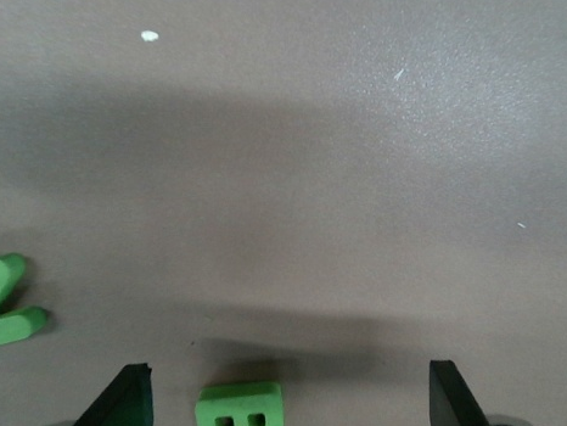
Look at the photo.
Would the point at (134, 152) be more than 290mm from the camera in this shot? Return a boolean.
false

What distance is the point at (284, 317) from the camera at? Answer in millimetres. No need to be exact. Just the number.
174

Estimate, in the real 3D scene, the distance from the point at (71, 119) to the point at (284, 317). Answer in millimetres. No need to be exact. Just the number.
100

How far do you reckon the point at (12, 313) is from the point at (134, 152)? Answer in millimetres. No need to be exact. Just the number.
71

